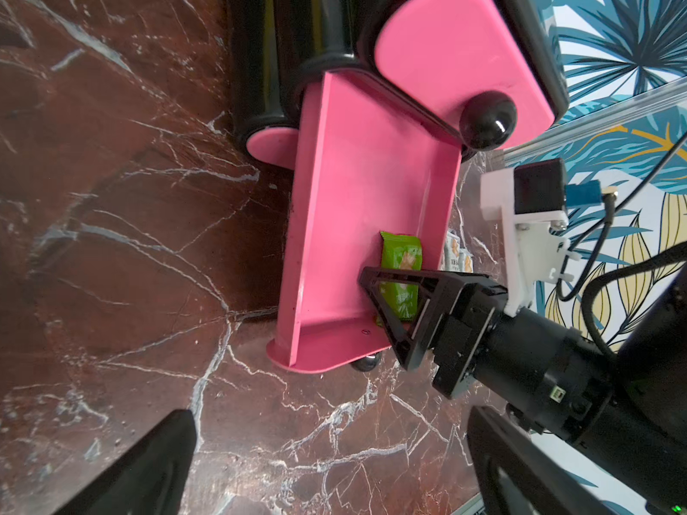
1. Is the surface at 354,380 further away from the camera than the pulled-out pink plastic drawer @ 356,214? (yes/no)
Yes
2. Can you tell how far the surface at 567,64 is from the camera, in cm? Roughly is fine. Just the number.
60
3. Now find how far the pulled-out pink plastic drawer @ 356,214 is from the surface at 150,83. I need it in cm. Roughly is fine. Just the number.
16
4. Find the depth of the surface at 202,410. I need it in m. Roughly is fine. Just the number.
0.18
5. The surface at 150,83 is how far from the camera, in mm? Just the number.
182
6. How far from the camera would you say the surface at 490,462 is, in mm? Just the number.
85
